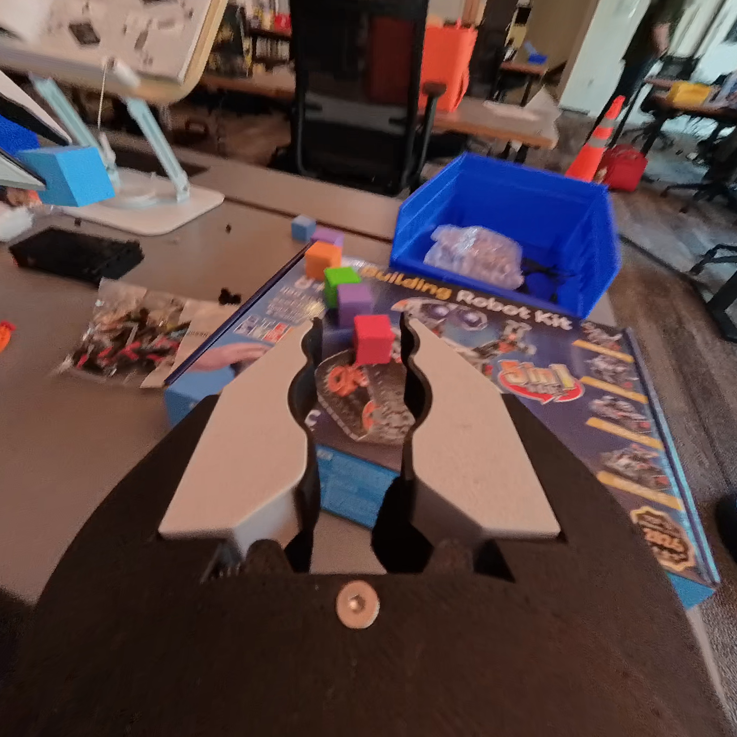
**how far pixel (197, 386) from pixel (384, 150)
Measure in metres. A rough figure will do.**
Roughly 1.47 metres.

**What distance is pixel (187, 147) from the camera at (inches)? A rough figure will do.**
Roughly 85 inches.

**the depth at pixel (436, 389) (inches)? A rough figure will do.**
Roughly 4 inches.

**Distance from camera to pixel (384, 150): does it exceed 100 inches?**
No.

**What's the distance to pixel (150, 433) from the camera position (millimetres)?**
Roughly 267 millimetres.

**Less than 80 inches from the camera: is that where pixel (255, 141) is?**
No.

